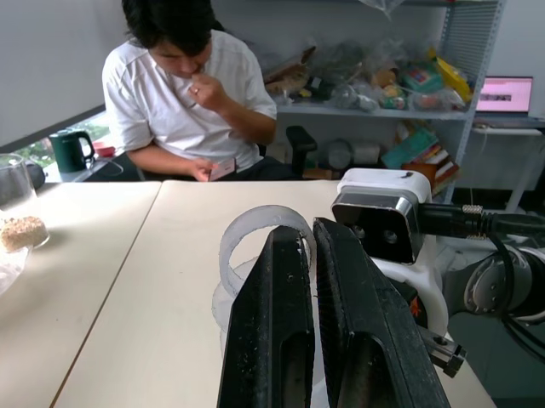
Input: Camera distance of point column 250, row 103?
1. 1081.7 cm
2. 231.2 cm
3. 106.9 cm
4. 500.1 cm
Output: 3
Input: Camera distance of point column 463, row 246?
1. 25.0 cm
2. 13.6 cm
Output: 1
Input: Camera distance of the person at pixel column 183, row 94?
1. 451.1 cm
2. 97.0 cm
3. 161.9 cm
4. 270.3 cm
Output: 2
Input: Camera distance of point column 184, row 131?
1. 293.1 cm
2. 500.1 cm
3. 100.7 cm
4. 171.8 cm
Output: 3
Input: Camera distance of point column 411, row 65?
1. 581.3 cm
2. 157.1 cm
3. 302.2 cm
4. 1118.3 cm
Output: 2
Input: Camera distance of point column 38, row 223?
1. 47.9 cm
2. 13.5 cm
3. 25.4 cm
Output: 1
